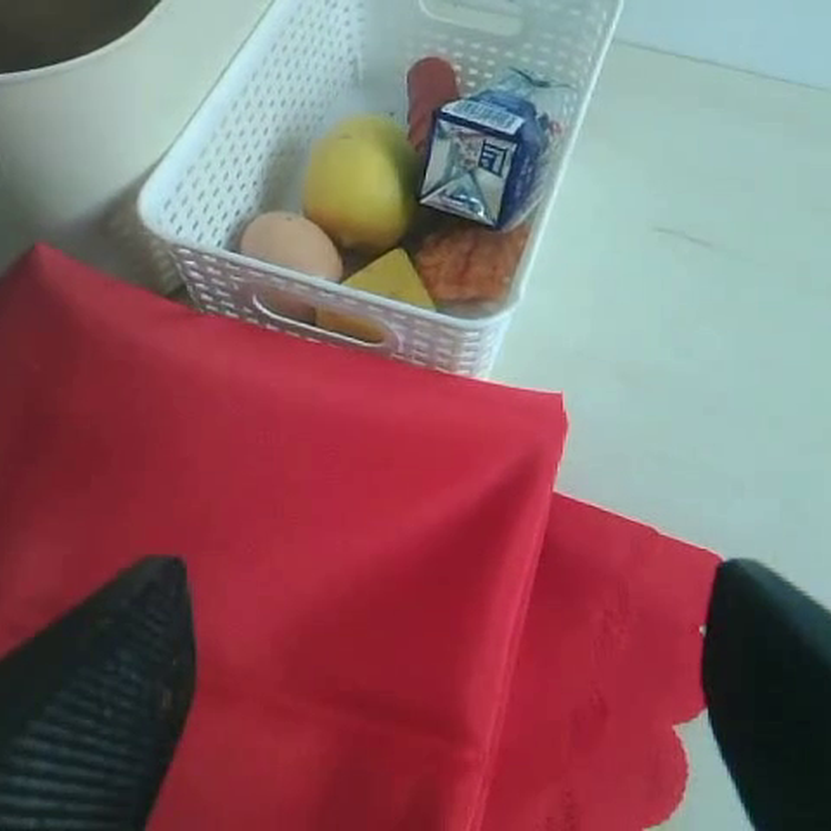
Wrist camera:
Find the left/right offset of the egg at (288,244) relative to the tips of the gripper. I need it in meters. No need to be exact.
Left: 0.07 m

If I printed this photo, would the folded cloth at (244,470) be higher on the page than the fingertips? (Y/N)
Y

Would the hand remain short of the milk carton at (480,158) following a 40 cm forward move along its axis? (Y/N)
N

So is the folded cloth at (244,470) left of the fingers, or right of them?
Left

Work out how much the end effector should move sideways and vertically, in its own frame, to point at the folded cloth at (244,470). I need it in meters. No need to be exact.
Left: 0.07 m / down: 0.07 m

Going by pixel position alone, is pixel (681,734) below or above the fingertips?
Below

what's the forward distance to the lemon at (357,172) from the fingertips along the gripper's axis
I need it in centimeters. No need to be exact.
Approximately 28 cm

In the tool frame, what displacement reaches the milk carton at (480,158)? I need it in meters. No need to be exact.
Right: 0.02 m / up: 0.04 m / forward: 0.27 m

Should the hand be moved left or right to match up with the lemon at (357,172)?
Left

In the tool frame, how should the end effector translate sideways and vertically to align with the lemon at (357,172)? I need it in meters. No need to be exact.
Left: 0.04 m / up: 0.03 m

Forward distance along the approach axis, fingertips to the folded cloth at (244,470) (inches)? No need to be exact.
Approximately 7 in

